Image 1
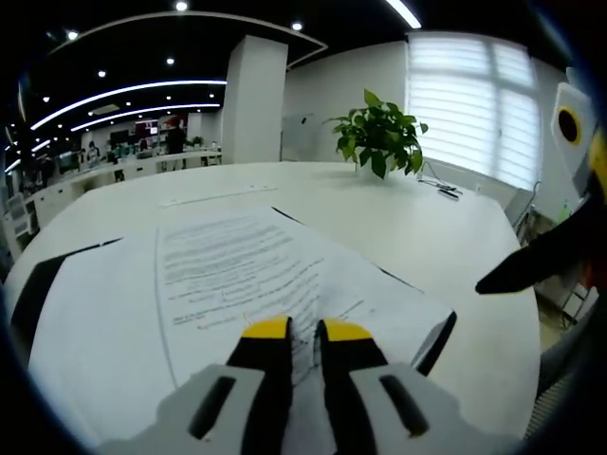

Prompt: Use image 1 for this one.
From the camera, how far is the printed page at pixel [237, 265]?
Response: I'd say 0.6 feet.

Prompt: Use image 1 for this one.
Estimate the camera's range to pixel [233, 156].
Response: It's roughly 8.1 feet from the lens.

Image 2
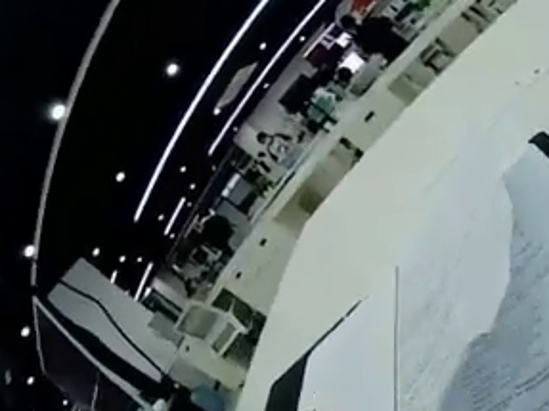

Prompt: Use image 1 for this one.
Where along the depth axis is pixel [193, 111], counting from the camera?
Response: About 16.7 feet from the camera.

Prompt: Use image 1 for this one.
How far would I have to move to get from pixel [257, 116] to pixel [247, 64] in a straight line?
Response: It's about 2.7 feet.

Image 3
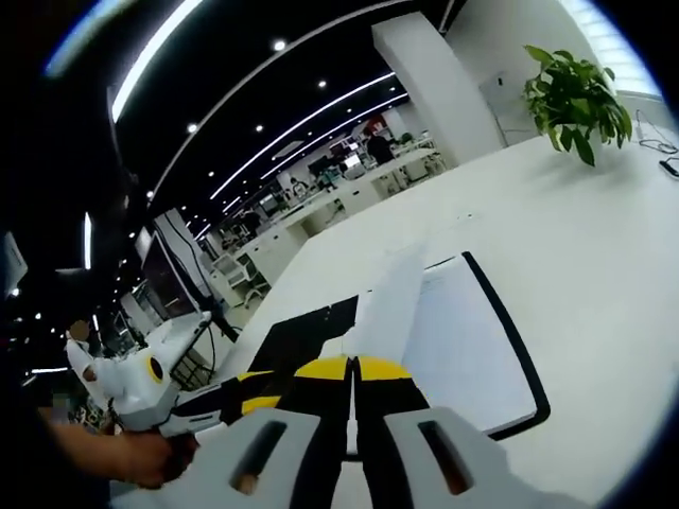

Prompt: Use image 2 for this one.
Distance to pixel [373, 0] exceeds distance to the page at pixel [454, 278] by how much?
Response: I'd say 19.2 feet.

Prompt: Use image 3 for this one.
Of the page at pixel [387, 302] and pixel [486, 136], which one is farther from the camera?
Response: Pixel [486, 136] lies farther out.

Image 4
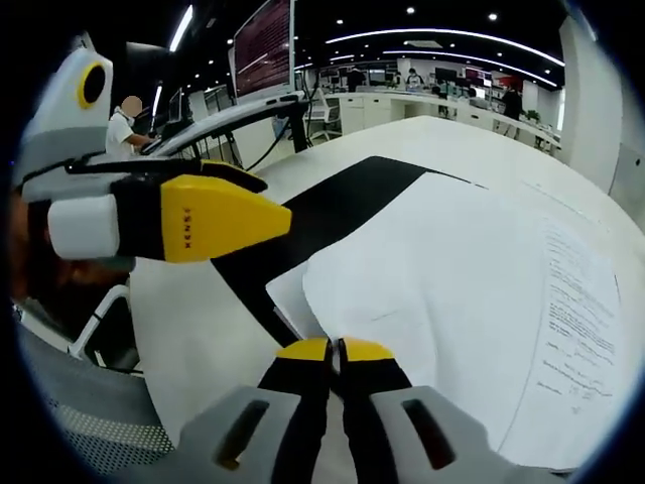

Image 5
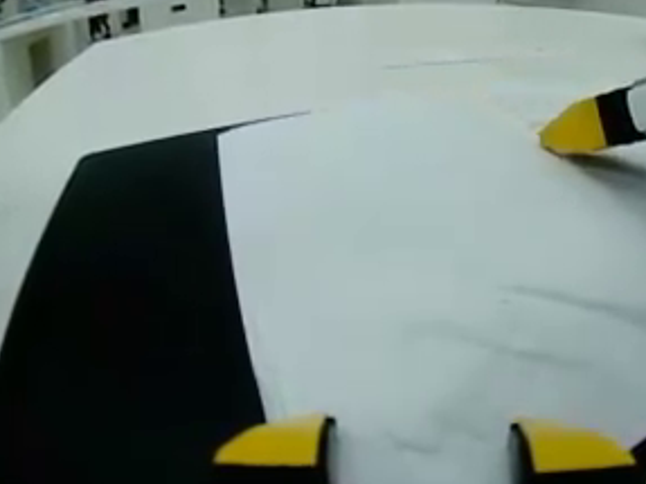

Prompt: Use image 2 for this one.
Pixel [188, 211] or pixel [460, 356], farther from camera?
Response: Pixel [188, 211] is deeper.

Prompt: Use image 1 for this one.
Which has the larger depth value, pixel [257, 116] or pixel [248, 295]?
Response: My answer is pixel [257, 116].

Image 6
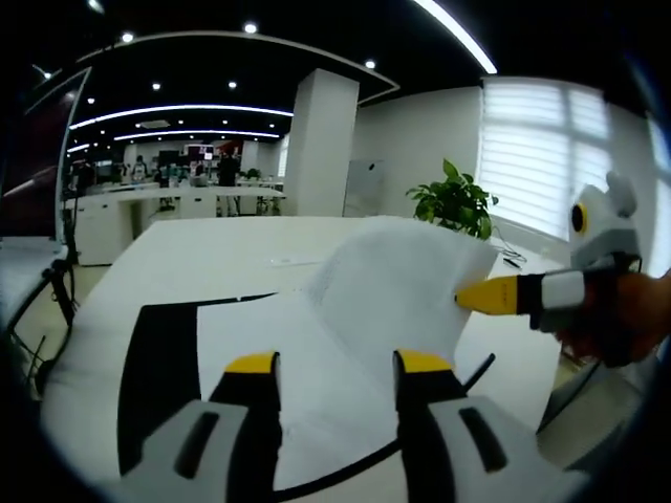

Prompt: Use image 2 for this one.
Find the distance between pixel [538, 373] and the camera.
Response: The camera is 0.5 feet from pixel [538, 373].

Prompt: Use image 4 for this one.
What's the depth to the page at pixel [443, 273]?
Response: 0.5 feet, roughly.

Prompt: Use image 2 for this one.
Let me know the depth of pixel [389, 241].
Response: Looks like 1.6 feet.

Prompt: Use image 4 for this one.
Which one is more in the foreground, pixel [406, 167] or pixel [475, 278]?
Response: Pixel [475, 278] is nearer the lens.

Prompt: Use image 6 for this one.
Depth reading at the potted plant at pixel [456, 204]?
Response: About 2.6 feet from the camera.

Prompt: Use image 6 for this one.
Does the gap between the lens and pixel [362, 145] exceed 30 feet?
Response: no

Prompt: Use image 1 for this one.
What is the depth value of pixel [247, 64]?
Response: 6.5 feet from the camera.

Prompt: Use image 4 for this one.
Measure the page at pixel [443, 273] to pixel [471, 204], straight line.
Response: The distance is about 0.4 feet.

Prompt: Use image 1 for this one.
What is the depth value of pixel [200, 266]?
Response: I'd say 0.5 feet.

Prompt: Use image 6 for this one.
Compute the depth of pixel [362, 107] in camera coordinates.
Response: It's about 12.3 feet away.

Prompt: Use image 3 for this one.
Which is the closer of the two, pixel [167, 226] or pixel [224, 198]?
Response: It's pixel [167, 226].

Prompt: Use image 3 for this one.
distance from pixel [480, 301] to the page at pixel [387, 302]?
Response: 0.5 feet

